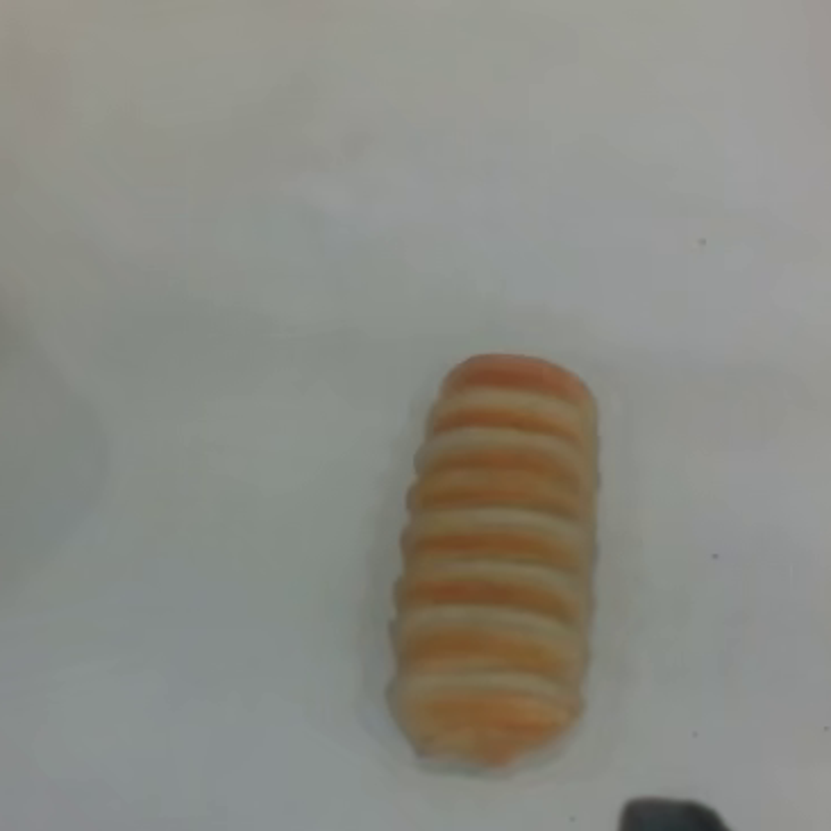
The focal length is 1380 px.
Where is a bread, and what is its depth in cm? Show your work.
Position in the image: (496, 561)
Endpoints: (481, 769), (511, 355)
Span in pixels = sqrt((511 - 481)^2 + (769 - 355)^2) = 415 px
Real span ≈ 14.4 cm
Depth = focal length * real span / span in pixels = 1380 * 14.4 / 415 = 47.9 cm
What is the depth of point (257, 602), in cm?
48.2
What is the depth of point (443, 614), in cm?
43.5
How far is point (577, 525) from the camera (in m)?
0.451
